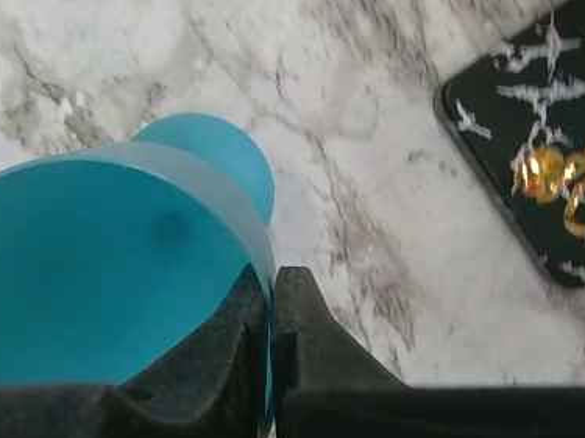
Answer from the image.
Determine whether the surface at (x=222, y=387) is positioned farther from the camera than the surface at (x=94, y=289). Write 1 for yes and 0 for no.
0
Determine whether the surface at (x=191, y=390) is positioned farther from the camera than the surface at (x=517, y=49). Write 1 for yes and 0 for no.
0
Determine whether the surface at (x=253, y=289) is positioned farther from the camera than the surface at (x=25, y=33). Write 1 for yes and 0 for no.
0
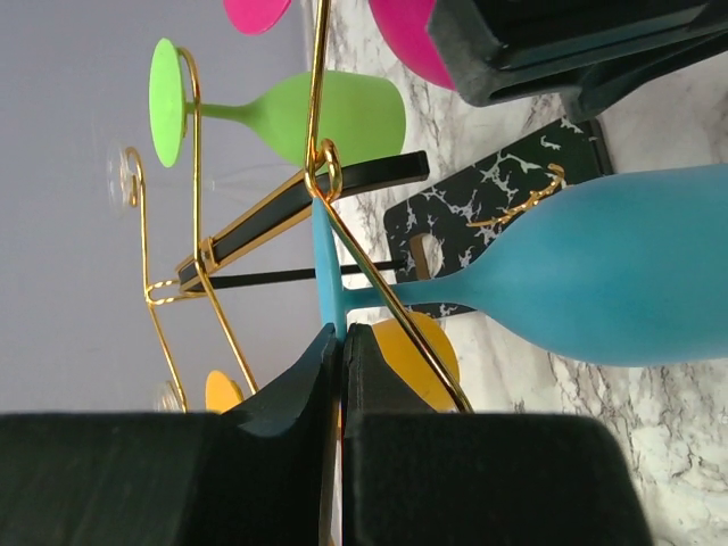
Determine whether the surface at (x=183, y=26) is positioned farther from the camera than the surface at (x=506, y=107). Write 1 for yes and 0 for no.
1
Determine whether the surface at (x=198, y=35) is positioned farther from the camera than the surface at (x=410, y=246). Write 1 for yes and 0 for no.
1
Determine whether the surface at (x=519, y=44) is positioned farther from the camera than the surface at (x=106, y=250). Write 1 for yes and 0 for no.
0
